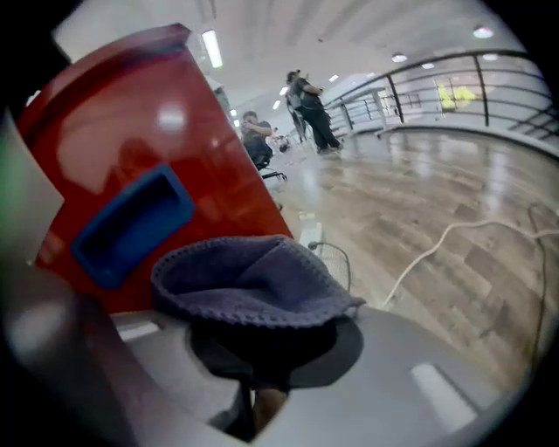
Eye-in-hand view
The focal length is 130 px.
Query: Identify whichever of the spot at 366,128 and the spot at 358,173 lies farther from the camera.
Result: spot at 366,128
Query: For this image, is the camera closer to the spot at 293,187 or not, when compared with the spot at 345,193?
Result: Nope.
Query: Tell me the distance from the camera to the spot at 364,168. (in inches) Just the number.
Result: 36.0
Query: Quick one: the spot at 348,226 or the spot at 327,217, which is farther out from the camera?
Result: spot at 327,217
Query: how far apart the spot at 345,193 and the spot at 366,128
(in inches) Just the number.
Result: 104.1
